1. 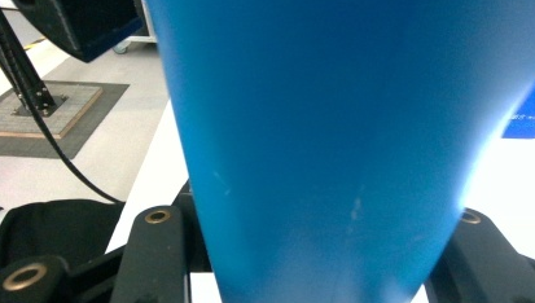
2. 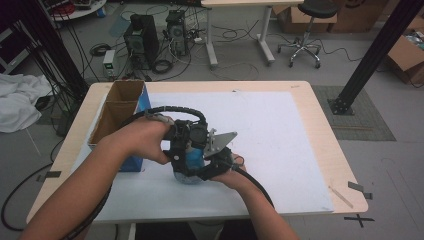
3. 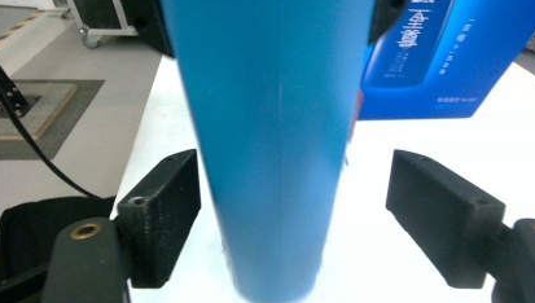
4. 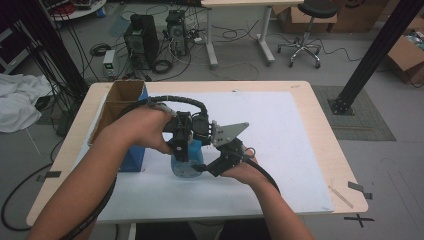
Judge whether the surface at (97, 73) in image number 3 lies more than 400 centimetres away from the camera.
Nope.

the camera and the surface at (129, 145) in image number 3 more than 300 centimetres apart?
Nope.

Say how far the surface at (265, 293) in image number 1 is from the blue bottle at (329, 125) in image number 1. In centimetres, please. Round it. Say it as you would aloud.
Five centimetres.

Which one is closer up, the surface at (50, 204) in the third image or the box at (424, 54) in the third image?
The box at (424, 54) in the third image.

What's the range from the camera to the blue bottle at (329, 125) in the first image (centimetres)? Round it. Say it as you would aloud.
Four centimetres.

